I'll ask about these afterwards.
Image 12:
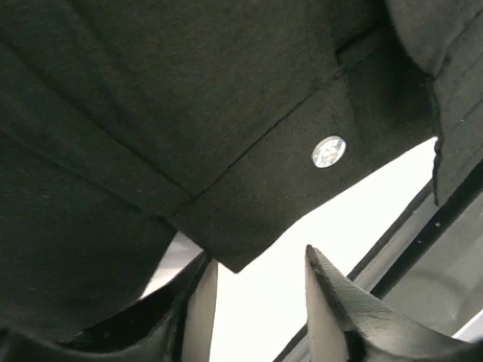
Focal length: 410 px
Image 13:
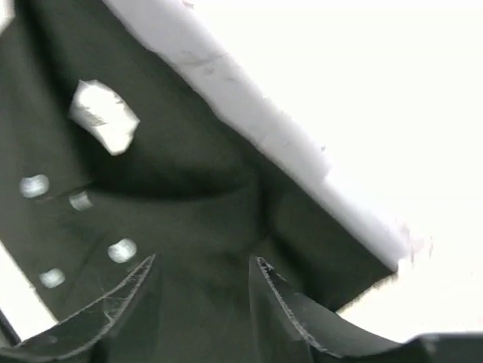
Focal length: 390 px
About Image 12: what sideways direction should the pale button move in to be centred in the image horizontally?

left

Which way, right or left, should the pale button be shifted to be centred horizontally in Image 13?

right

